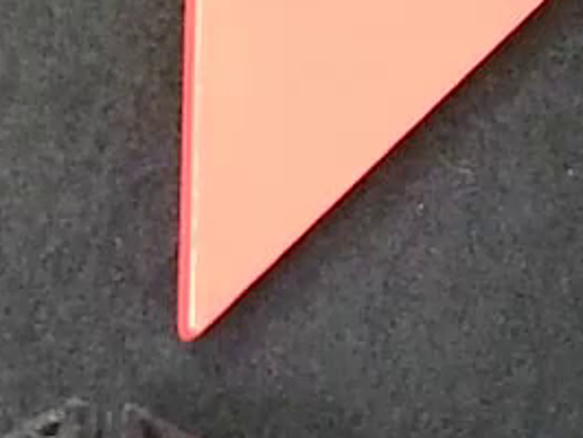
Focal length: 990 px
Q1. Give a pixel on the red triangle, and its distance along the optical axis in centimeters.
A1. 353,25, 14.0 centimeters

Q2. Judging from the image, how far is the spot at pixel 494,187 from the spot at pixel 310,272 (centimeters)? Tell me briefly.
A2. Approximately 3.0 centimeters.

